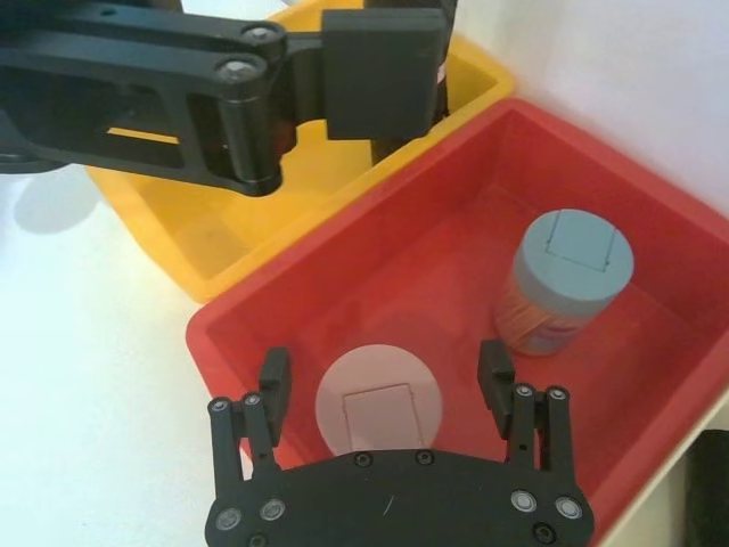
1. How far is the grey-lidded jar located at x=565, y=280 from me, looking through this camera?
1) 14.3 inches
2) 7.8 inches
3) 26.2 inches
2
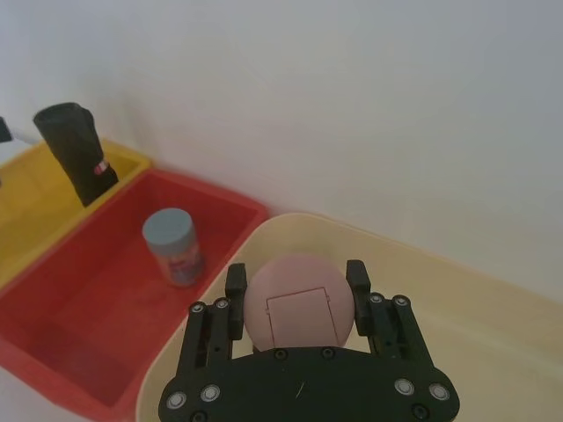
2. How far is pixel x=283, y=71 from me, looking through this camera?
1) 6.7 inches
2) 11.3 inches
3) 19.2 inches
2
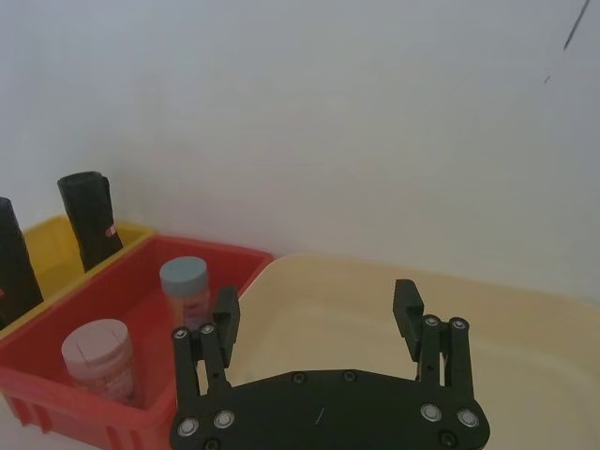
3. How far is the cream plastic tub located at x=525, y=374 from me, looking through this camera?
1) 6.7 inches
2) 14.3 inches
2
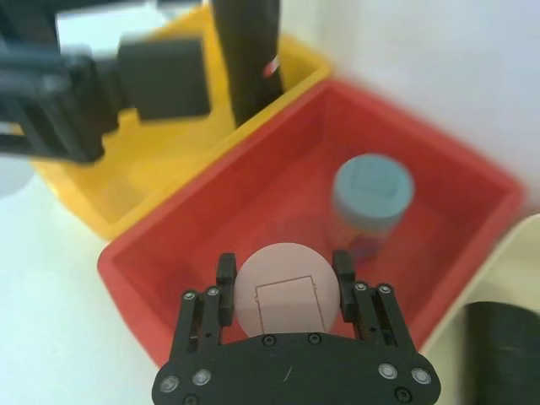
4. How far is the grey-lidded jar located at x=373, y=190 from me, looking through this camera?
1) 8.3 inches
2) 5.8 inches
1
